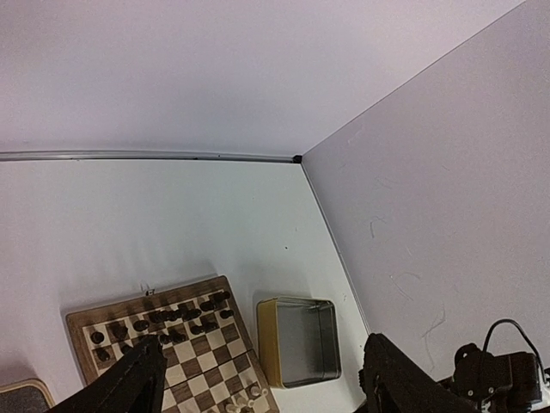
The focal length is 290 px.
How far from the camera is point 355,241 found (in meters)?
0.822

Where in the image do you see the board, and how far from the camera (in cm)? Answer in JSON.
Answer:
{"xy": [163, 296], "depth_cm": 42.4}

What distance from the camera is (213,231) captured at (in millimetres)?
575

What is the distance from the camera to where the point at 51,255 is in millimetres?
352

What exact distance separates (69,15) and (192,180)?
16.00 inches

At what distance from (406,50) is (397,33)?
8.3cm

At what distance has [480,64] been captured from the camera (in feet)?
1.754

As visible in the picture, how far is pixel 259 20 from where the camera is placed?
14.38 inches

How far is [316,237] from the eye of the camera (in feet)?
2.593

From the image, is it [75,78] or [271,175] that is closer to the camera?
[75,78]

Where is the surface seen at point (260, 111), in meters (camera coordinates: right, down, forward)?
(-0.013, -0.193, 0.605)

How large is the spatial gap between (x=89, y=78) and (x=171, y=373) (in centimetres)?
44.4

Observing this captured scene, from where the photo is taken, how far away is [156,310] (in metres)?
0.406

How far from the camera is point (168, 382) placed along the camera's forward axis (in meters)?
0.361

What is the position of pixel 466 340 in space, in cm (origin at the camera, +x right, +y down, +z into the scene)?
(53.4, 37.0, 59.8)

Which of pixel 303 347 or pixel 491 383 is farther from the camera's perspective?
pixel 303 347

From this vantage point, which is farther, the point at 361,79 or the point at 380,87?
the point at 380,87

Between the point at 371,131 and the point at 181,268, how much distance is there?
1.987 feet
